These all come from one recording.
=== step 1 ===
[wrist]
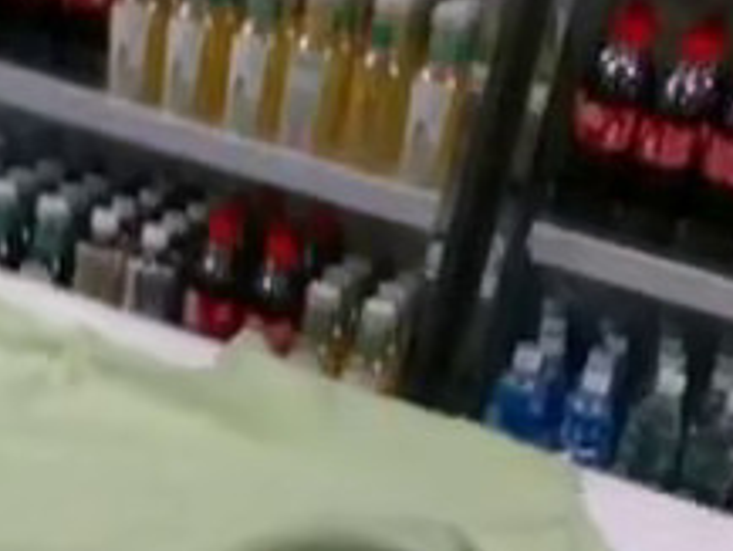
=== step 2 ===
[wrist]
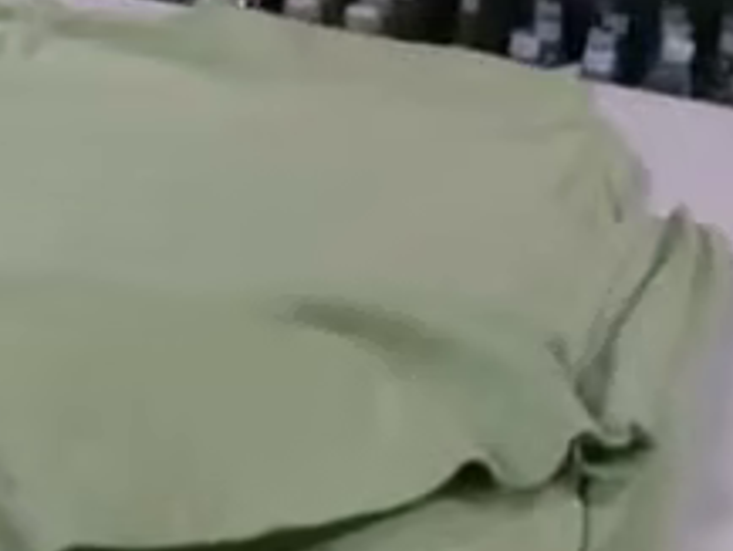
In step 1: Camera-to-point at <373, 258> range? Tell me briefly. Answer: The camera is 150 centimeters from the point at <373, 258>.
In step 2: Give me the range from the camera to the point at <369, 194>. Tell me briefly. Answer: About 40 centimeters.
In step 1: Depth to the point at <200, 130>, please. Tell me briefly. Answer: Estimated at 131 centimeters.
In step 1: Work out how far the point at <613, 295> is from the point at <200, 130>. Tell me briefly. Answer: Roughly 57 centimeters.
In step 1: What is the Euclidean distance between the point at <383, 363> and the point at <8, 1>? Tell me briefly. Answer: I'd say 62 centimeters.
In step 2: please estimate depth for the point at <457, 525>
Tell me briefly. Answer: I'd estimate 27 centimeters.
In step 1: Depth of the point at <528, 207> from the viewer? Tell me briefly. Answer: About 121 centimeters.
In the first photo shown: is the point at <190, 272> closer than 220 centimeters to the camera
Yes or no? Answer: Yes
